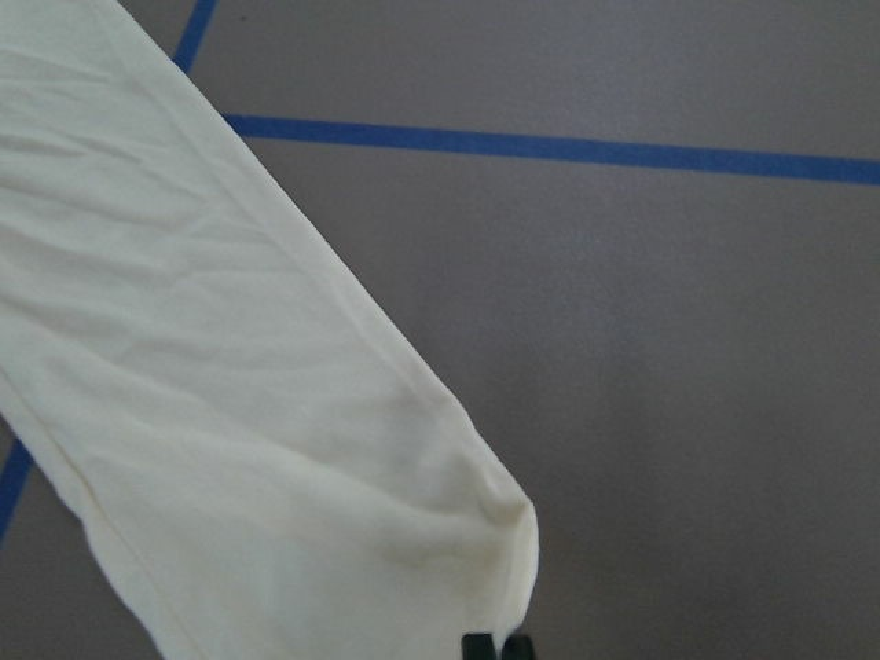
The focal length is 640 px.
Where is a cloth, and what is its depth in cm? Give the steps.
Position in the image: (285, 494)
Edges: (44, 470), (336, 257)
Span in the image = sqrt((336 - 44)^2 + (470 - 257)^2) = 361 px
Actual span ≈ 12.1 cm
Depth = focal length * actual span / span in the image = 640 * 12.1 / 361 = 21.5 cm
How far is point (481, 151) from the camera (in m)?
0.242
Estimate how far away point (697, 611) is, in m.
0.177
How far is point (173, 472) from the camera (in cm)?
20.6
